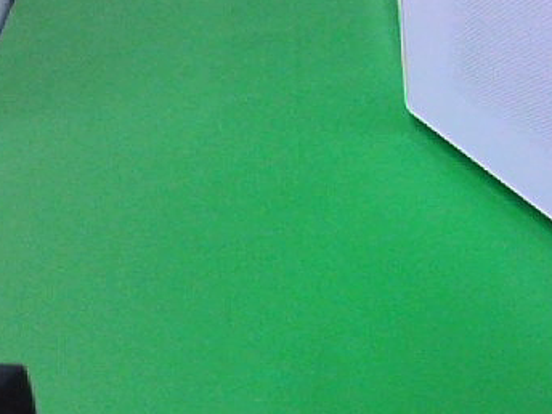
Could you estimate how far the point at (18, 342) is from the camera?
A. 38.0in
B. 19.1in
B
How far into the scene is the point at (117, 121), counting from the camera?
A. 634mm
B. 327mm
A
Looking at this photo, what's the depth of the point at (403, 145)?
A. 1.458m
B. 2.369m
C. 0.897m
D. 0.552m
D
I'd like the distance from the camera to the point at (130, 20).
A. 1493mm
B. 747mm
B
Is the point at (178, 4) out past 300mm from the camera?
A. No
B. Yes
B
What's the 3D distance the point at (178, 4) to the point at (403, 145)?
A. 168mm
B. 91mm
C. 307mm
C
